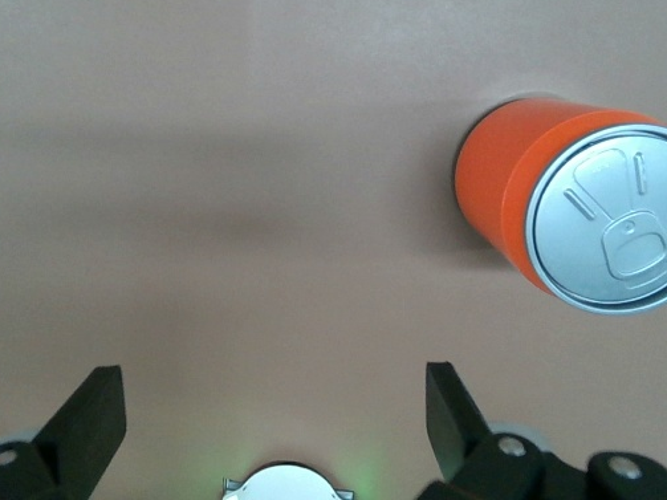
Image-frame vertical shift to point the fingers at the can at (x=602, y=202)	Up.
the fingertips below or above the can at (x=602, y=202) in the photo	Below.
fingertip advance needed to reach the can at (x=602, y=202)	10.1in.
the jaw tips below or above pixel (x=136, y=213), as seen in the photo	Below.
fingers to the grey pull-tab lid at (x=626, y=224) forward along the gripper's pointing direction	10.1in.
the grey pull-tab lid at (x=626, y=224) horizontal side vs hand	Right.
